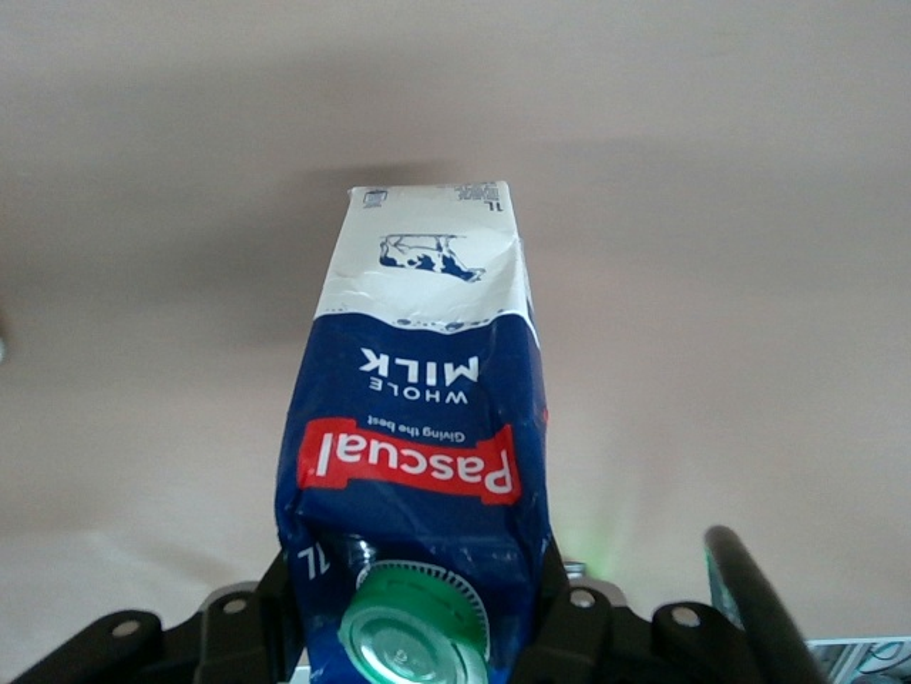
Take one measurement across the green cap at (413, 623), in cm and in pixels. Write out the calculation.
Real size ≈ 3.3 cm
Endpoints: (342, 623), (484, 623)
Apparent size = 484 - 342 = 142 px
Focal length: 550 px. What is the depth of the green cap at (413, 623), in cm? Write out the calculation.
Distance = focal length · real size / apparent size = 550 · 3.3 / 142 = 12.8 cm
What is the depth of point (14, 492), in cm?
57.3
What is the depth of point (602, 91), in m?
0.356
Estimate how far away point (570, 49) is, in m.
0.343
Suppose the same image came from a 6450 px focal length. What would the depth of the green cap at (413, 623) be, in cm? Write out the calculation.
Distance = focal length · real size / apparent size = 6450 · 3.3 / 142 = 149.9 cm
